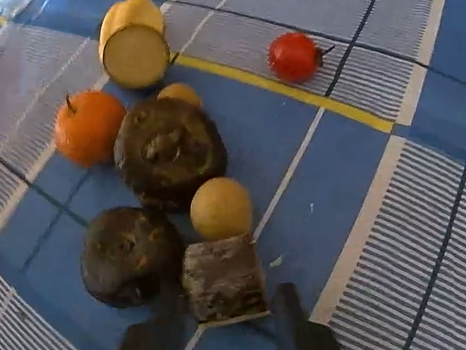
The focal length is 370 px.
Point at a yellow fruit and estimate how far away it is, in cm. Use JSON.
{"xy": [221, 207], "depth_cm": 14.2}
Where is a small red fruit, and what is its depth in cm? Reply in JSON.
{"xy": [294, 59], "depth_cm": 17.1}
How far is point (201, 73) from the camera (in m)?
0.199
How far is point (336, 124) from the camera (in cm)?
16.9
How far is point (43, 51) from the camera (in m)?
0.243
